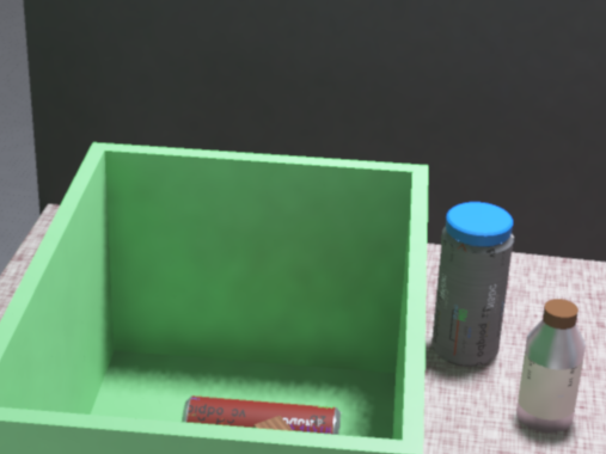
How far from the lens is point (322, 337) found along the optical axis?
1.250m

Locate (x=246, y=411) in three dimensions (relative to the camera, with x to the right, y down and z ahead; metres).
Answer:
(-0.048, 0.157, 1.118)

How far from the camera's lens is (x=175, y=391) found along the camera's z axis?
122.6 centimetres

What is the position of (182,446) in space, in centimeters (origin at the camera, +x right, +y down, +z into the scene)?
(-7.6, 13.9, 83.3)

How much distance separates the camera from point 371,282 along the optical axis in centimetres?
121.5

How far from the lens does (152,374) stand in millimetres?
1248

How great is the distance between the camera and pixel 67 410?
43.35 inches

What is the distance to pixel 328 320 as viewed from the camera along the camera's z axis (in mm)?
1240

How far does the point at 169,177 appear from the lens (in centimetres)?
118.0

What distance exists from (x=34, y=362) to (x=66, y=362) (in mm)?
104

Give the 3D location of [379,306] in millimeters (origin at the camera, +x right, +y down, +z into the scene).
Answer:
(71, 74, 1227)

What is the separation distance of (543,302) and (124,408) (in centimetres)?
46.4

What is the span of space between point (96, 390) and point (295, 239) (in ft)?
0.754

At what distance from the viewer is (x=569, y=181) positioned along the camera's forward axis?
4.676 feet

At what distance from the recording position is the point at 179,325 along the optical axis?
1.258m

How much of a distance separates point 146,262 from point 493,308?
33.0cm
